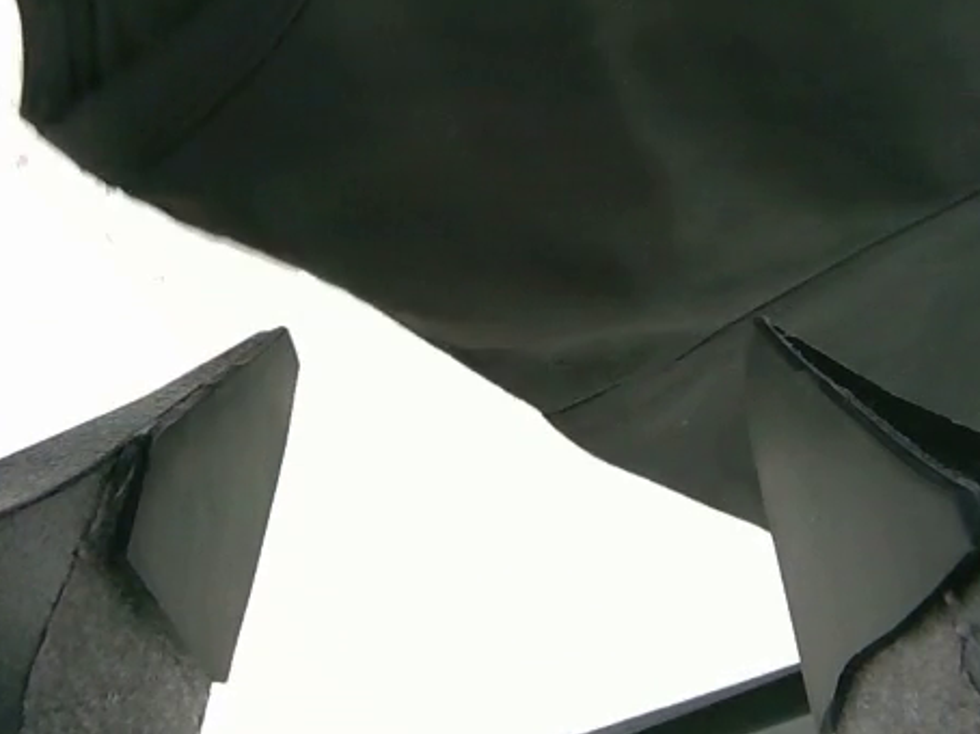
(1) Please say if the black fabric at [614, 42] is on the left or right of the tool.
Solution: Right.
(2) Ignoring left-right and up-down, how far ahead of the fingers along the approach axis is the black fabric at [614, 42]? Report lengths in cm.
Solution: 5.3 cm.
